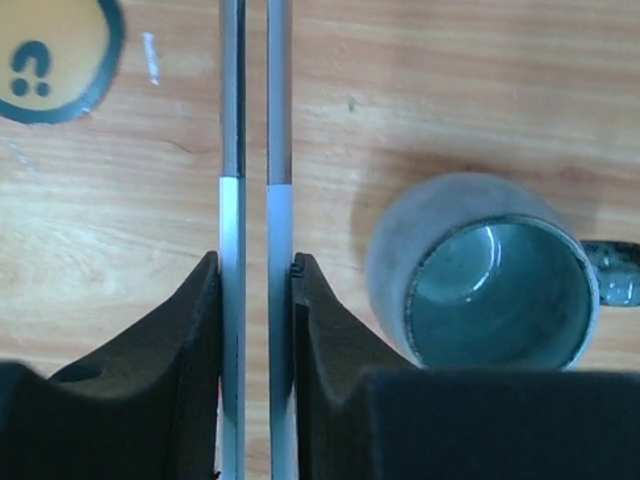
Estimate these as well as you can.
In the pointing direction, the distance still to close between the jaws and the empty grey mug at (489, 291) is 75 millimetres.
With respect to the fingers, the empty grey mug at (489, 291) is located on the right.
